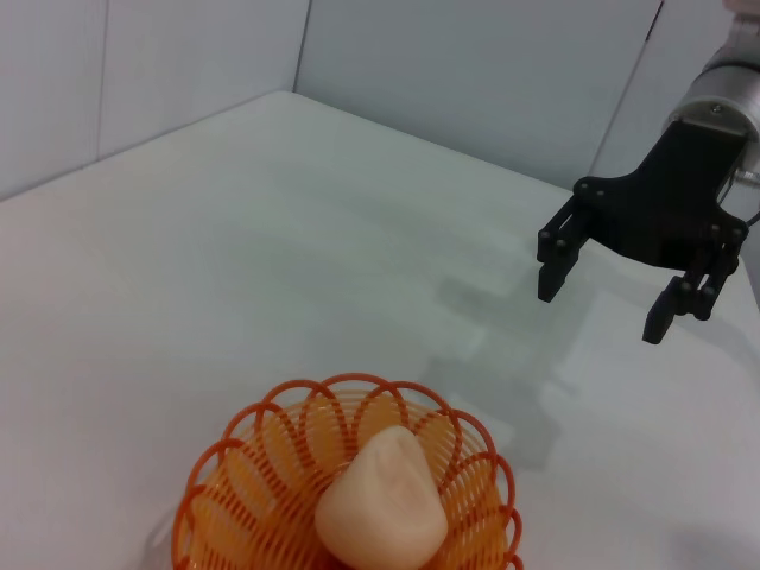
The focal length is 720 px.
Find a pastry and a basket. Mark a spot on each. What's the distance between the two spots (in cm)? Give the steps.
Pastry: at (380, 505), depth ~ 28.4 cm
Basket: at (239, 476), depth ~ 30.6 cm
Gap across the image ~ 5.9 cm
Depth gap = 30.6 - 28.4 = 2.2 cm
Total distance = sqrt(gap across the image**2 + depth gap**2) = sqrt(5.9**2 + 2.2**2) = 6.3 cm
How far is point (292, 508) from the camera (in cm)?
32.3
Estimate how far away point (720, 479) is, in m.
0.463
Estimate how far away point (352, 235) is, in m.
0.615
